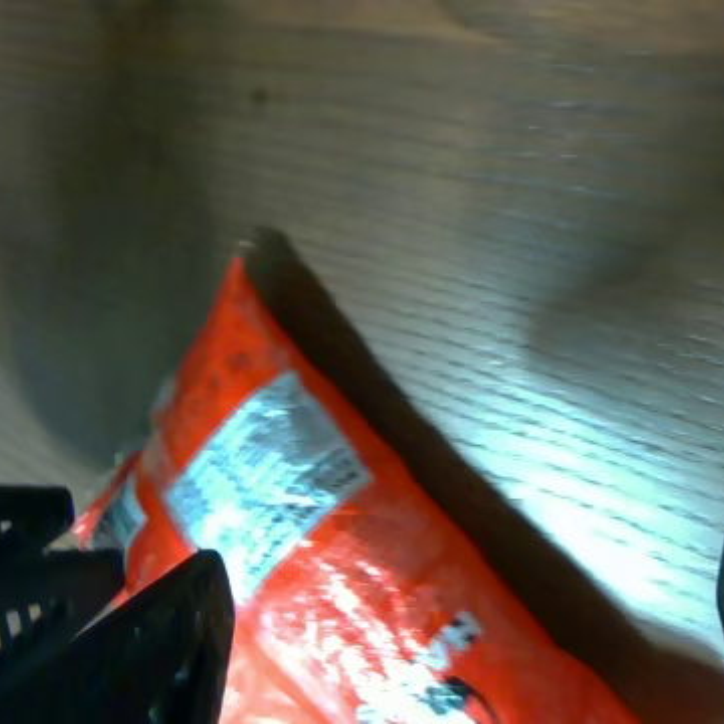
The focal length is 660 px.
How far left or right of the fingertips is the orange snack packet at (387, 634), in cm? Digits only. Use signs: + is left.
1.5
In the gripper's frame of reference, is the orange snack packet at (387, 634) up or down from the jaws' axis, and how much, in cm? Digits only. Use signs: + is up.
-3.7
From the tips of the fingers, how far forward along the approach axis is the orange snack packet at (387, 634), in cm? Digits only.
2.7
